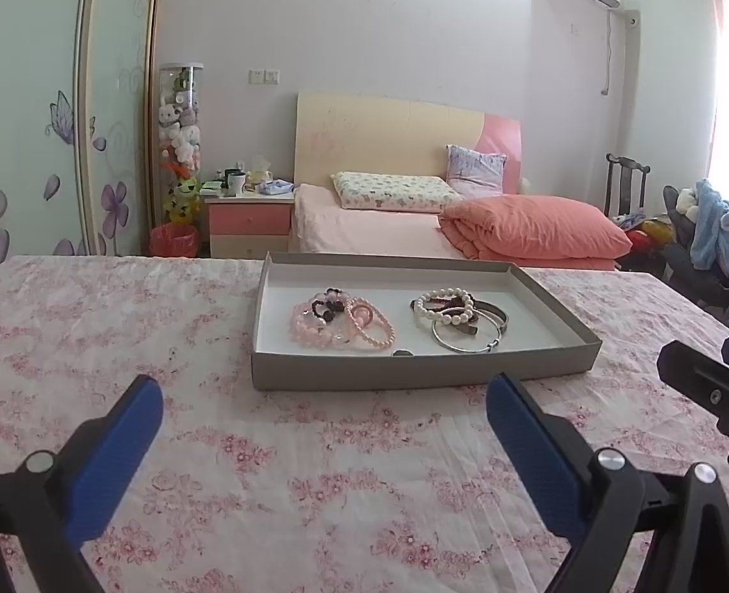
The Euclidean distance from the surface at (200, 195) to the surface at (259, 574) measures 196cm.
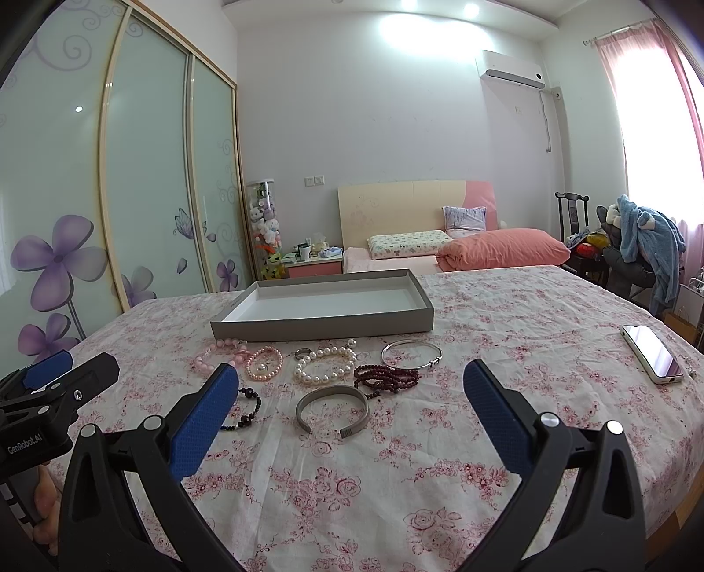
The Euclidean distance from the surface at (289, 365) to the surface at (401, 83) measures 267cm.
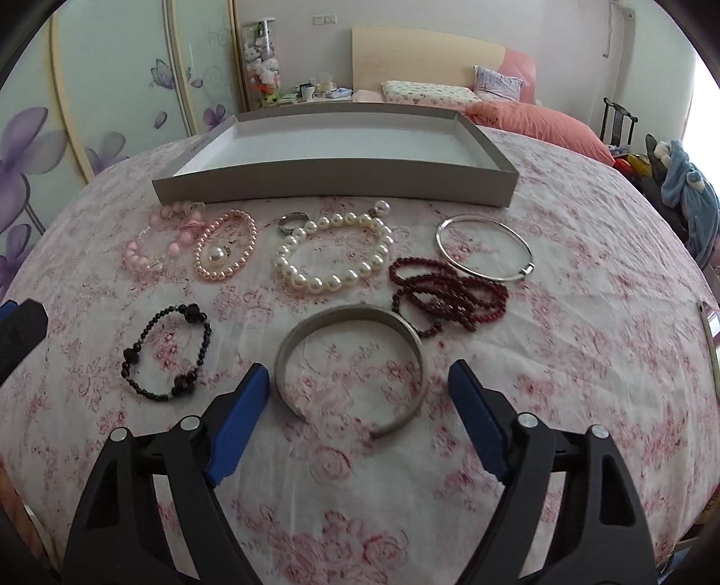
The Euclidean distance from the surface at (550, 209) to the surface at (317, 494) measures 28cm.
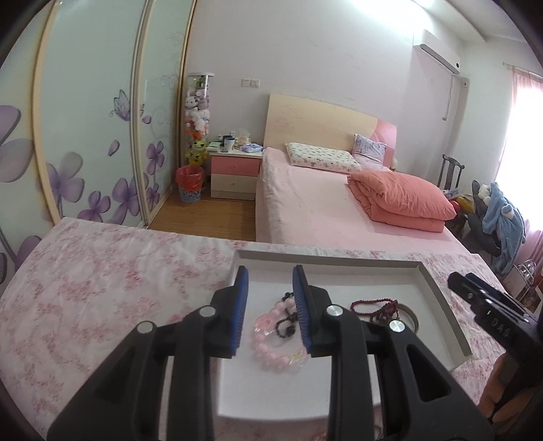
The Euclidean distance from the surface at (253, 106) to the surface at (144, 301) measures 202cm.
